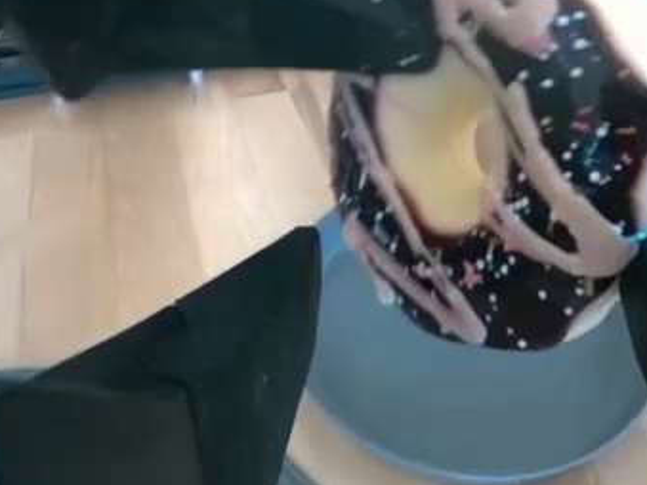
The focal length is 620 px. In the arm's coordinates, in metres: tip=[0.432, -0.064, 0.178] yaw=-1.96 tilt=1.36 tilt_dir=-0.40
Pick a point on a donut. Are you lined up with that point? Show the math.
Donut: at (520, 155)
Going straight down, the gripper lands at: (475, 304)
Offset right in the image ≈ 0.006 m
Offset up in the image ≈ 0.007 m
Image right, in the arm's axes = (cos(yaw), sin(yaw)) = (cos(-1.96), sin(-1.96)) = (-0.379, -0.925)
Image up, in the arm's axes = (-sin(yaw), cos(yaw)) = (0.925, -0.379)
Move = offset right × image right + offset up × image up = 0.006 × (-0.379, -0.925) + 0.007 × (0.925, -0.379) = (0.004, -0.008) m
Goal = tip + move = (0.432, -0.064) + (0.004, -0.008) = (0.436, -0.072) m
Length of the move = √(0.004² + (-0.008)²) = 0.009 m
Lined up (within 0.02 m)? 0.009 < 0.02, so yes
